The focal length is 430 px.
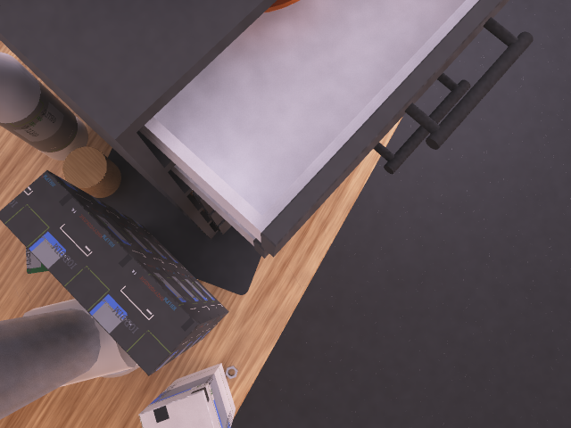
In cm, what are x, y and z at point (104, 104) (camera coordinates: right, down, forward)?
(-10.4, -6.3, 24.6)

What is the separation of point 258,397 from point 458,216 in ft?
2.75

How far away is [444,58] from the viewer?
278 millimetres

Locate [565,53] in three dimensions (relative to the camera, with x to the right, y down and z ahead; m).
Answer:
(0.989, -0.566, 1.516)

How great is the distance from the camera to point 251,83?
341mm

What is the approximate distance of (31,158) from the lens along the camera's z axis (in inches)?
26.75

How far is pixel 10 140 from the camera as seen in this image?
683 mm

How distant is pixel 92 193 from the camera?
639mm

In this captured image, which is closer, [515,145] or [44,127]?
[44,127]

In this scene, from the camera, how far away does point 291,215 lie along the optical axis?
25.4 cm

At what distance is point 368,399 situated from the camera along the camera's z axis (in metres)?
1.27

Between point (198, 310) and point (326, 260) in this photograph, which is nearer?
point (198, 310)

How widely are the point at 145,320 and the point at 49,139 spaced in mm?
383

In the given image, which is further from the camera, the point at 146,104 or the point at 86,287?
the point at 86,287

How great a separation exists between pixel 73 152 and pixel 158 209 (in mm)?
144

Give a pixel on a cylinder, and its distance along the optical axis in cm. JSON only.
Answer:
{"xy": [92, 172], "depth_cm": 61.5}

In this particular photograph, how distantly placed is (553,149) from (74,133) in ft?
4.80

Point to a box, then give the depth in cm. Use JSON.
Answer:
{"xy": [114, 270], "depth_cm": 35.9}

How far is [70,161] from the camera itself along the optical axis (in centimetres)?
61.6
